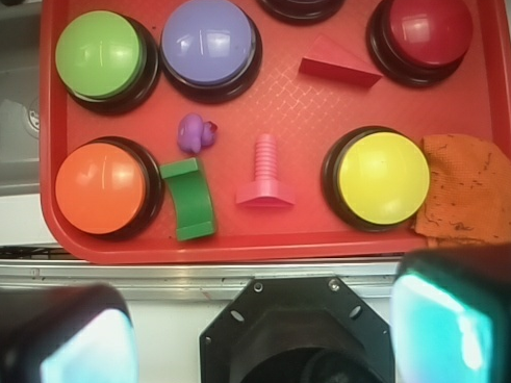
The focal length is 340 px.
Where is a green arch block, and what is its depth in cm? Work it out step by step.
Pixel: (193, 198)
Endpoints: (180, 161), (199, 237)
Size in the image = √((199 − 180)² + (237 − 161)²) = 78 px
Physical size ≈ 6.2 cm
Depth = focal length × physical size / size in the image = 340 × 6.2 / 78 = 27.0 cm
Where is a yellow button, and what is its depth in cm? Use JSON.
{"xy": [379, 178], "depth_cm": 26.0}
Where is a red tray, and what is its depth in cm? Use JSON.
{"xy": [479, 84], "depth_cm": 30.6}
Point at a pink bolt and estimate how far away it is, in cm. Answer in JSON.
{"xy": [264, 174], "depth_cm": 27.6}
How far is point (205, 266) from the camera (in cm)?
28.1
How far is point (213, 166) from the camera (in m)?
0.29
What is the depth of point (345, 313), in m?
0.27
